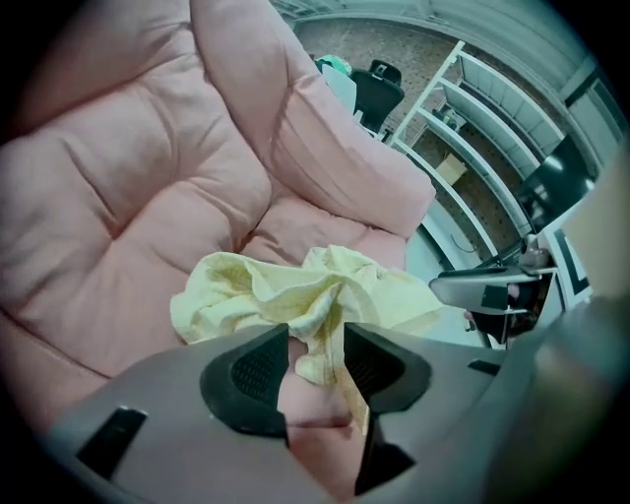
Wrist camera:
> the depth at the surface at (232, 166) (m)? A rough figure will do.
0.18 meters
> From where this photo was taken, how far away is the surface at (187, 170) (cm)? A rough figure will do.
13 centimeters
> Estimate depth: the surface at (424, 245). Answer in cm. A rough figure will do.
142 centimeters
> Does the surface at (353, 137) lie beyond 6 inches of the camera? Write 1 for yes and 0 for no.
1
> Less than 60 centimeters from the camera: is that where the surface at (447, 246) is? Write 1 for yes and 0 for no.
0
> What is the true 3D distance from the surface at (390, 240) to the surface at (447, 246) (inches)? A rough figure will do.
65 inches
